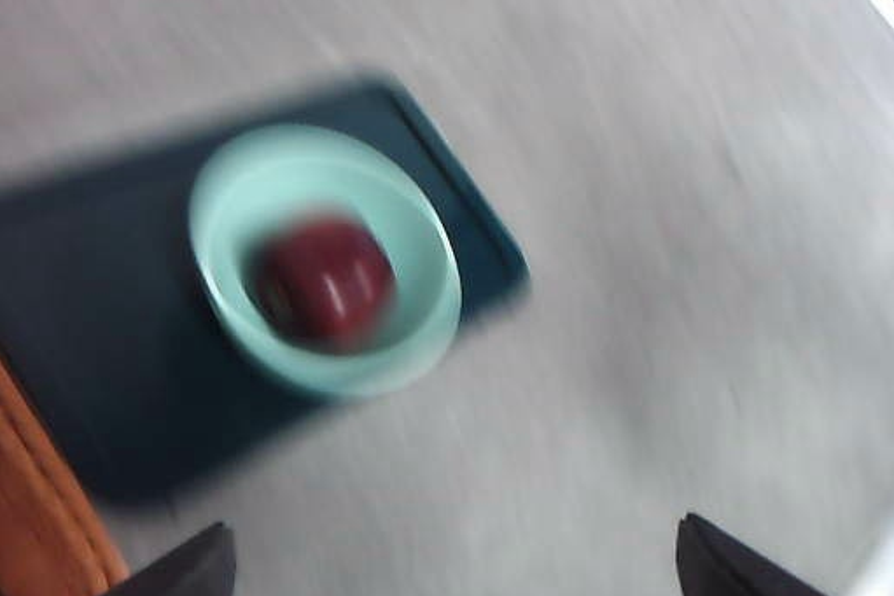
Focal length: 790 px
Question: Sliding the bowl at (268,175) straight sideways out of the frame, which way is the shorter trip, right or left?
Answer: left

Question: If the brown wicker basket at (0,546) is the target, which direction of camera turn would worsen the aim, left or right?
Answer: right

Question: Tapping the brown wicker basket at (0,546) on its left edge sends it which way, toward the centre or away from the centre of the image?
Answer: toward the centre

